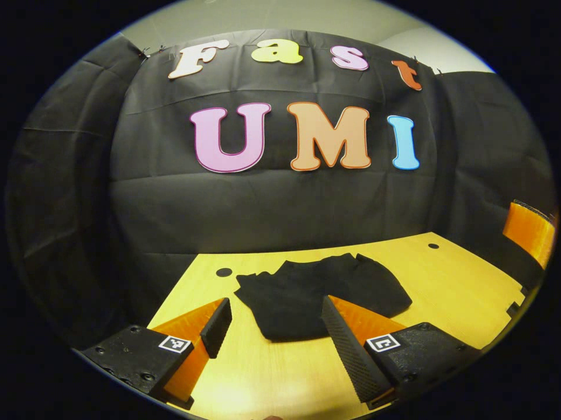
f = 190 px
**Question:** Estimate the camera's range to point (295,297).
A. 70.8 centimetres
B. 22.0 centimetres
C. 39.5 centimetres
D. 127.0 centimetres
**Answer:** C

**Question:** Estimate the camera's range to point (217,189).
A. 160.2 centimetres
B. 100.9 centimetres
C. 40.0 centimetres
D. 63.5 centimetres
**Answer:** D

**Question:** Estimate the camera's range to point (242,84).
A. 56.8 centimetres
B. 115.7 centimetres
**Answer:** A

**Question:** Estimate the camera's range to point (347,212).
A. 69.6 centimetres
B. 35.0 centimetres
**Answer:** A

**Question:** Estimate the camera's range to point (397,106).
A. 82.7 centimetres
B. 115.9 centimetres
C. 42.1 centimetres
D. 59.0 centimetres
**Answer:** D

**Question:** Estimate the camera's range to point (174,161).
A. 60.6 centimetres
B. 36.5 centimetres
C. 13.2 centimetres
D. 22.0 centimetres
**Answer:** A

